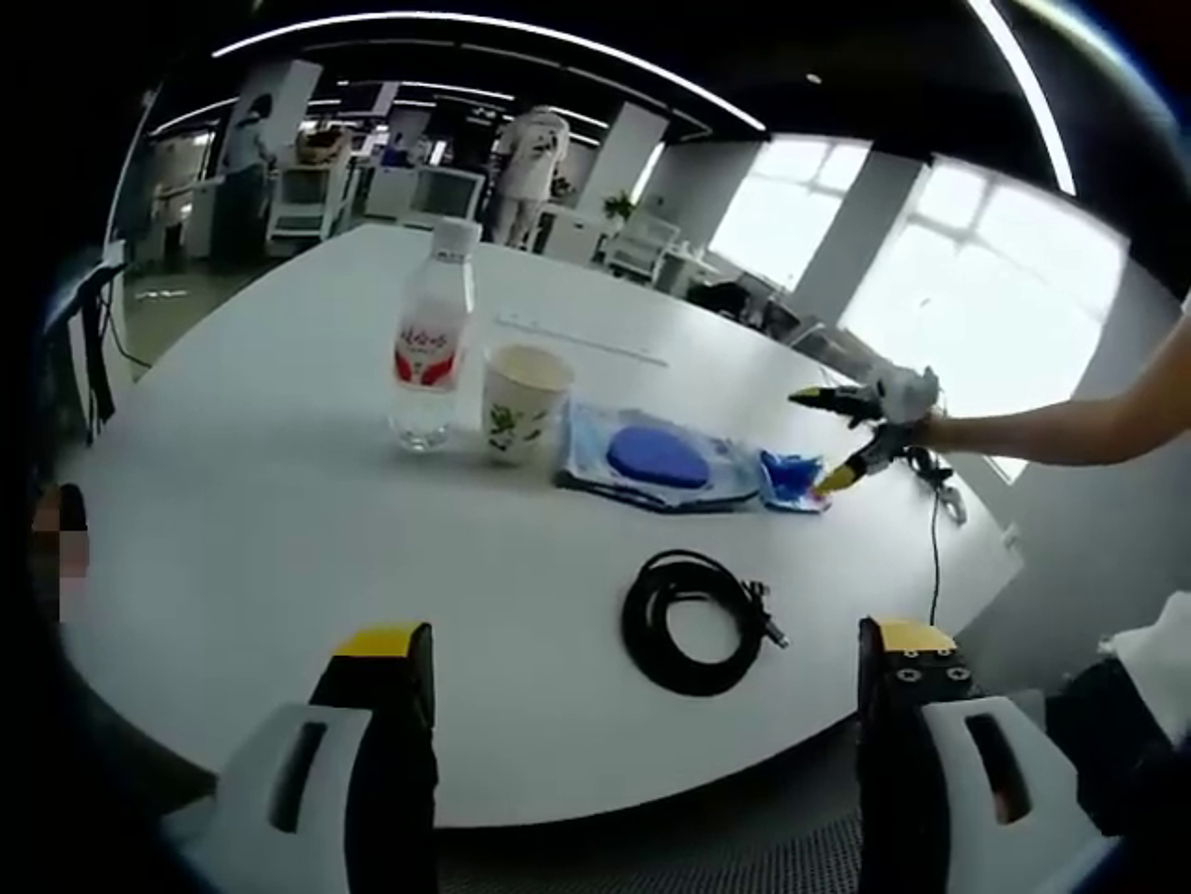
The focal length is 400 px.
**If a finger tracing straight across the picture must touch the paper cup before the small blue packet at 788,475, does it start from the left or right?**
Left.

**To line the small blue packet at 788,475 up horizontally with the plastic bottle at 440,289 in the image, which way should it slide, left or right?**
Left.

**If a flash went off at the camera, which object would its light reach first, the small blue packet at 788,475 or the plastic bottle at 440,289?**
The plastic bottle.

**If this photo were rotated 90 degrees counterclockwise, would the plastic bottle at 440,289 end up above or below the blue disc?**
Below.

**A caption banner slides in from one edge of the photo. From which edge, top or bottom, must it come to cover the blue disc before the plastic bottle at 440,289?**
Bottom.

